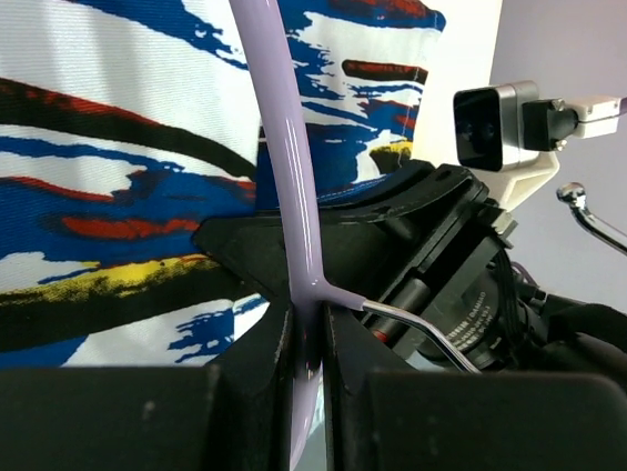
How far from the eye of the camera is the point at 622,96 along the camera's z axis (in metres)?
0.61

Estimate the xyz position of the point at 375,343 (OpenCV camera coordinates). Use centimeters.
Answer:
(1.3, 2.3, 9.2)

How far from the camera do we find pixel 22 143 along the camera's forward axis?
0.12m

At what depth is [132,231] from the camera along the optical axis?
0.507 ft

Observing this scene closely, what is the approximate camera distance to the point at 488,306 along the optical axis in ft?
0.69

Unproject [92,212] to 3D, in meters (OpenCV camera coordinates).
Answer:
(-0.071, -0.007, 0.141)

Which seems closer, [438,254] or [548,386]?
[548,386]

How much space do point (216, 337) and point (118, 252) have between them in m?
0.06

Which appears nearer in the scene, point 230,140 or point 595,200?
point 230,140

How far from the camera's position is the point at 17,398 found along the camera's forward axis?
0.108ft

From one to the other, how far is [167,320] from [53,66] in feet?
0.32

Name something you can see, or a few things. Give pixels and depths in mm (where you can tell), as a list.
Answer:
- hanger (280, 136)
- silver hook (615, 233)
- trousers (82, 136): 130 mm

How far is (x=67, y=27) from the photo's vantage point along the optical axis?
4.68 inches

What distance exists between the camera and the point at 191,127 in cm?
16.0

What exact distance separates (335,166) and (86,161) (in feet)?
0.53

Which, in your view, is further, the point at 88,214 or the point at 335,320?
the point at 88,214

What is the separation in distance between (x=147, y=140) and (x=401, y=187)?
0.12 meters

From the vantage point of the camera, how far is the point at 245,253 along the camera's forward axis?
0.604ft
